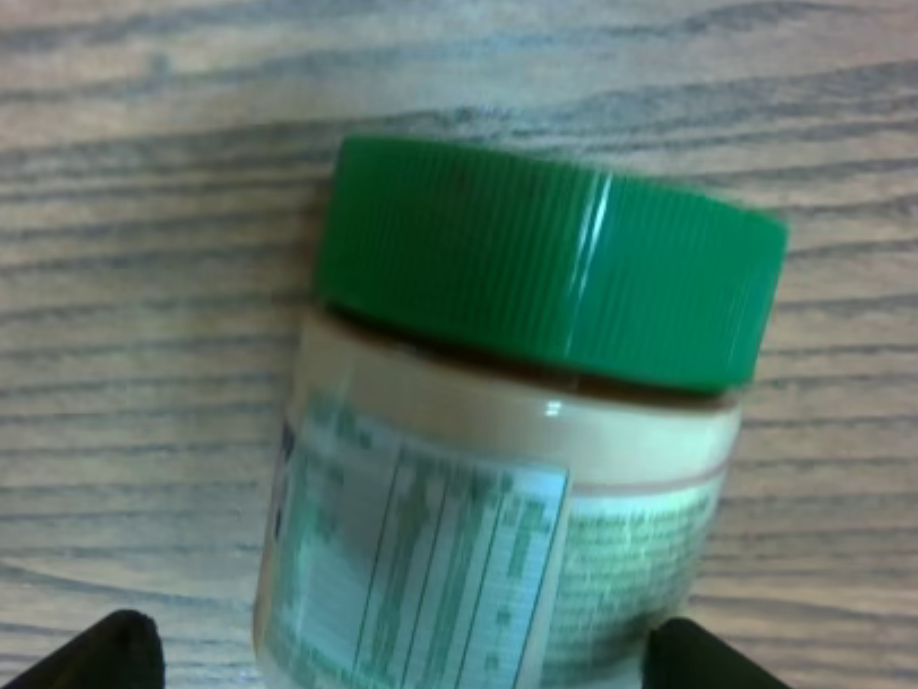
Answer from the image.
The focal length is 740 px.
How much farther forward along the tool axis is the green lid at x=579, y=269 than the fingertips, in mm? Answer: 9 mm
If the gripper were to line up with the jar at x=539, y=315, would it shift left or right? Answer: right
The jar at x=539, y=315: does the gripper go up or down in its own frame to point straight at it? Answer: up
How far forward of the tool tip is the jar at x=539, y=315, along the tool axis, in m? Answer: 0.008 m
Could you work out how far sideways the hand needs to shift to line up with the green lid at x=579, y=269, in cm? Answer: right: 1.9 cm
